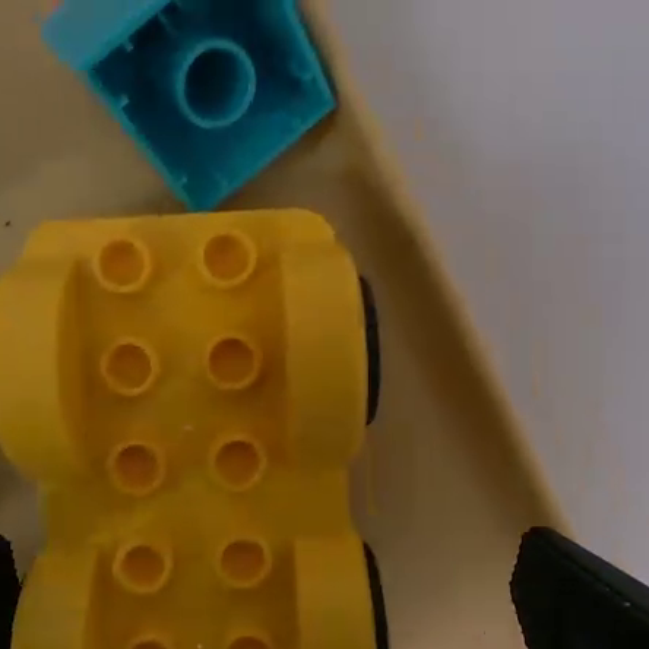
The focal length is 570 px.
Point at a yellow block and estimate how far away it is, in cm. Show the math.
Location: (179, 364)
Edge pixels: (18, 466), (353, 454)
Apparent size = sqrt((353 - 18)**2 + (466 - 454)**2) = 335 px
Real size ~ 4.6 cm
Depth = focal length * real size / apparent size = 570 * 4.6 / 335 = 7.8 cm
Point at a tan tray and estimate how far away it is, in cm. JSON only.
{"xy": [6, 146], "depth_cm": 11.4}
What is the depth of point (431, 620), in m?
0.12
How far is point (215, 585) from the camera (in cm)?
8.3
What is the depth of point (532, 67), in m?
0.12
